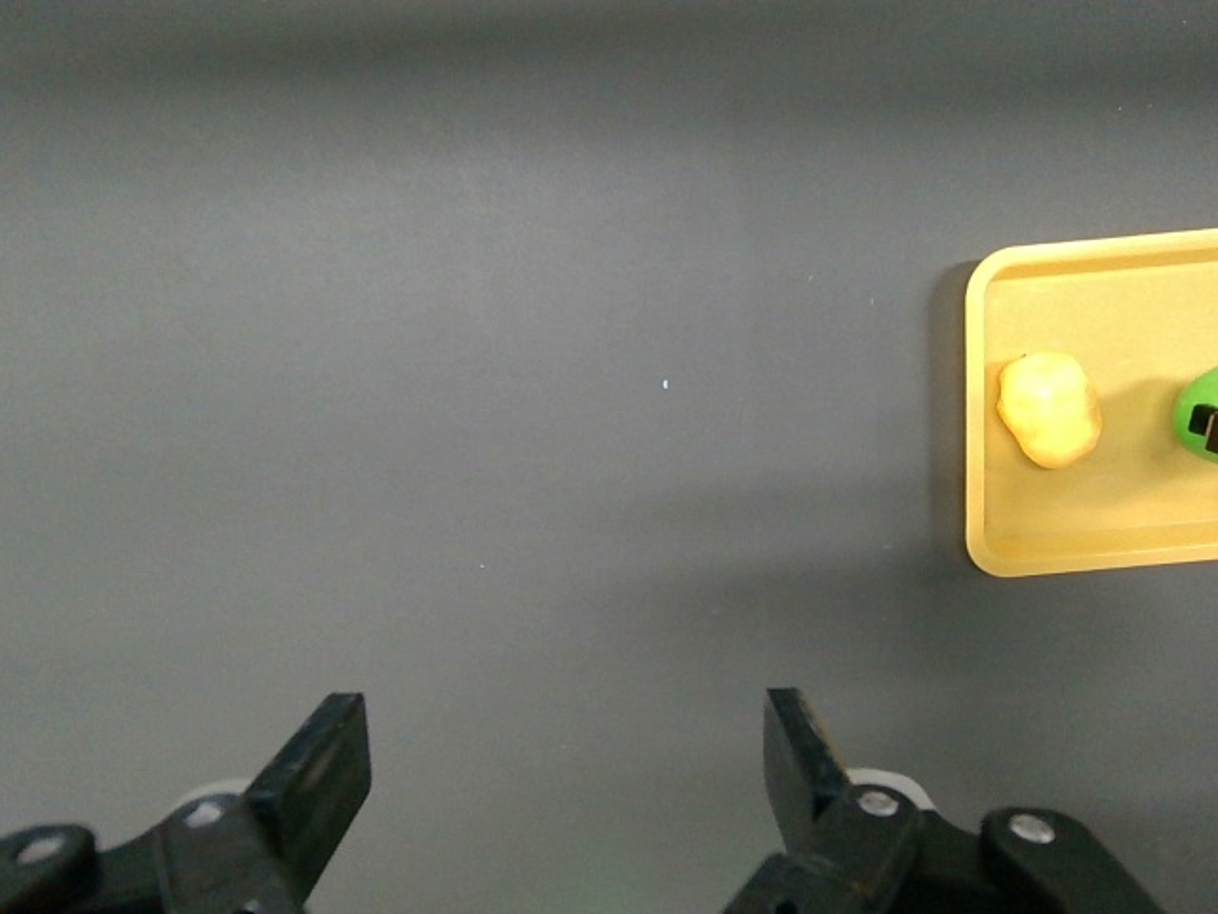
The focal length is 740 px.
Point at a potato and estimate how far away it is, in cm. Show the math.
Location: (1047, 408)
Edges: (1020, 358), (1080, 458)
Size in pixels = √((1080 - 1020)² + (458 - 358)²) = 117 px
Actual size ≈ 8.8 cm
Depth = focal length × actual size / size in pixels = 740 × 8.8 / 117 = 55.7 cm
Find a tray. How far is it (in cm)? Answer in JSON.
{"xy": [1066, 543], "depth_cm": 62.2}
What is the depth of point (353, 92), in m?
0.566
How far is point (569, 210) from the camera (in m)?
0.581
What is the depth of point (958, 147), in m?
0.572
